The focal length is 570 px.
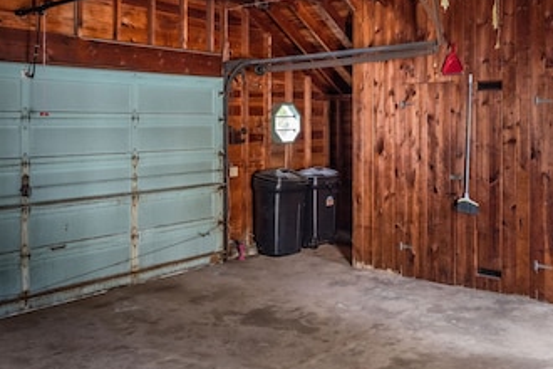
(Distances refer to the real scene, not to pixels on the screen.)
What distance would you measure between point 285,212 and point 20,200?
9.10ft

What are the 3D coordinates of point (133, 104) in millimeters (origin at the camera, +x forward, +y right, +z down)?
(5586, -1343, -763)

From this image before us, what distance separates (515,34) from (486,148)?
3.37ft

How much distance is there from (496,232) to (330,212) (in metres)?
2.54

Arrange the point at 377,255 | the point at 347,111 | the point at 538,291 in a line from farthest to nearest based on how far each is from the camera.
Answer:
the point at 347,111 > the point at 377,255 > the point at 538,291

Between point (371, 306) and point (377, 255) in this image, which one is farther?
point (377, 255)

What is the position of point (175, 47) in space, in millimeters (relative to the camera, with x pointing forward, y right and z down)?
(5892, -1011, -1391)

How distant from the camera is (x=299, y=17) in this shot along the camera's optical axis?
6.59m

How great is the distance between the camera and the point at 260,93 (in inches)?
272

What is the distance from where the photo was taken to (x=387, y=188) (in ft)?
18.8

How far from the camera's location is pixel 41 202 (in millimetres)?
5042

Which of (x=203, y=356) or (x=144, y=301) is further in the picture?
(x=144, y=301)

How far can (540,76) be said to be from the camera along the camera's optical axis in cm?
464

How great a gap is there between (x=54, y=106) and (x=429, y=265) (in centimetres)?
368

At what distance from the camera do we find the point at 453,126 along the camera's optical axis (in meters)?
5.19

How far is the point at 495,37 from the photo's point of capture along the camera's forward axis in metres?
4.88

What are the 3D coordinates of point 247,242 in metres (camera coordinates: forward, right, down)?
(6.83, -0.32, 0.67)

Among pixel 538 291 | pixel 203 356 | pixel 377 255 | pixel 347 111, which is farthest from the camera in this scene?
pixel 347 111

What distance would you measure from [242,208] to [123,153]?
1.73 metres

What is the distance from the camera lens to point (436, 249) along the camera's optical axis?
5.39 metres

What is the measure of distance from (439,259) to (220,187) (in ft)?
8.25

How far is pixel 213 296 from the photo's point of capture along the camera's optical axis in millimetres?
5179

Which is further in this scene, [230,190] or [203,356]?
[230,190]
